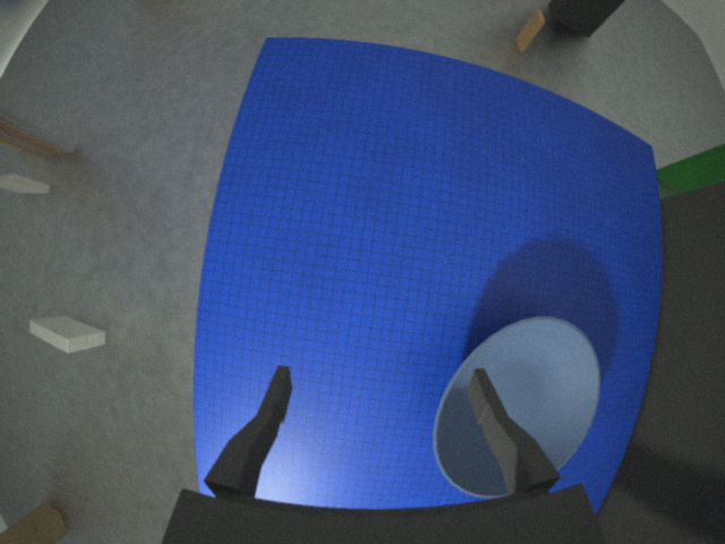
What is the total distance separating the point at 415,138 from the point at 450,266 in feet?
0.432

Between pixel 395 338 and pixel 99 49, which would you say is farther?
pixel 99 49

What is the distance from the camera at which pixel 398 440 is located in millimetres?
271

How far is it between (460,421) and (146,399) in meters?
1.436

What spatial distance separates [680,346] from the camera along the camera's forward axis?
373 mm

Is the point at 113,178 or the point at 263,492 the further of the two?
the point at 113,178

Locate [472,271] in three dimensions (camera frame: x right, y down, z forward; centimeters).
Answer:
(10.6, -0.1, 27.9)

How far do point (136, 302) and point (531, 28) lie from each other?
7.613 ft

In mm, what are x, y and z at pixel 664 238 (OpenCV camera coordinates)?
(692, -77, 452)

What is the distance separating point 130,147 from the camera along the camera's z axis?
1115 mm

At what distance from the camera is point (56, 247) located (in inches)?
42.46

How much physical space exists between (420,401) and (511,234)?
18.9cm

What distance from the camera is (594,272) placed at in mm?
286

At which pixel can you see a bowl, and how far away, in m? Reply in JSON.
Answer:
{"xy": [532, 392], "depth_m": 0.274}

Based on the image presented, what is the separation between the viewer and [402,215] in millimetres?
279

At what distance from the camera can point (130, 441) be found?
1065 mm

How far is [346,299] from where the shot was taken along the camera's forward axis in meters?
0.274

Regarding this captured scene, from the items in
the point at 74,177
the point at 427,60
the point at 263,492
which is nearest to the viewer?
the point at 263,492
